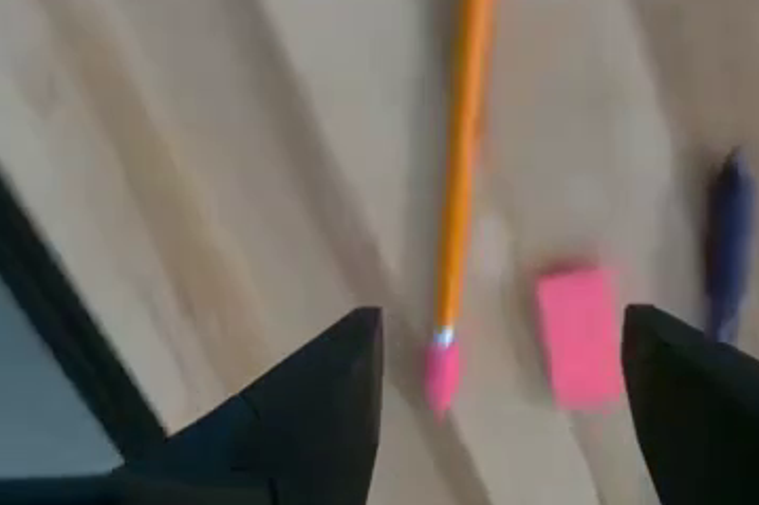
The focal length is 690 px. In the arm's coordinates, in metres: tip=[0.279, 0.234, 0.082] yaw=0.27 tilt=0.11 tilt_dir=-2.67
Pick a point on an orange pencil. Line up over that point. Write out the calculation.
Orange pencil: pixel (466, 153)
Where the gripper would land: (521, 166)
Offset right in the picture ≈ -0.015 m
Offset up in the picture ≈ 0.004 m
Picture right, in the arm's axes = (cos(yaw), sin(yaw)) = (cos(0.27), sin(0.27)) = (0.964, 0.267)
Picture up, in the arm's axes = (-sin(yaw), cos(yaw)) = (-0.267, 0.964)
Move = offset right × picture right + offset up × picture up = -0.015 × (0.964, 0.267) + 0.004 × (-0.267, 0.964) = (-0.016, 0.000) m
Target = tip + move = (0.279, 0.234) + (-0.016, 0.000) = (0.263, 0.234) m
Distance to move = √((-0.016)² + 0.000²) = 0.016 m
Lined up before moving (within 0.02 m)? 0.016 < 0.02, so yes
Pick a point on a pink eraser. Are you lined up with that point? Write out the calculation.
Pink eraser: pixel (578, 337)
Where the gripper would land: (521, 166)
Offset right in the picture ≈ 0.019 m
Offset up in the picture ≈ -0.051 m
Picture right, in the arm's axes = (cos(yaw), sin(yaw)) = (cos(0.27), sin(0.27)) = (0.964, 0.267)
Picture up, in the arm's axes = (-sin(yaw), cos(yaw)) = (-0.267, 0.964)
Move = offset right × picture right + offset up × picture up = 0.019 × (0.964, 0.267) + (-0.051) × (-0.267, 0.964) = (0.032, -0.044) m
Target = tip + move = (0.279, 0.234) + (0.032, -0.044) = (0.311, 0.190) m
Distance to move = √(0.032² + (-0.044)²) = 0.054 m
Lined up (within 0.02 m)? 0.054 ≥ 0.02, so no
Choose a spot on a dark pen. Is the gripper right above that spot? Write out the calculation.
Dark pen: pixel (728, 237)
Where the gripper would land: (521, 166)
Offset right in the picture ≈ 0.058 m
Offset up in the picture ≈ -0.018 m
Picture right, in the arm's axes = (cos(yaw), sin(yaw)) = (cos(0.27), sin(0.27)) = (0.964, 0.267)
Picture up, in the arm's axes = (-sin(yaw), cos(yaw)) = (-0.267, 0.964)
Move = offset right × picture right + offset up × picture up = 0.058 × (0.964, 0.267) + (-0.018) × (-0.267, 0.964) = (0.061, -0.002) m
Target = tip + move = (0.279, 0.234) + (0.061, -0.002) = (0.340, 0.232) m
Distance to move = √(0.061² + (-0.002)²) = 0.061 m
Lined up (within 0.02 m)? 0.061 ≥ 0.02, so no
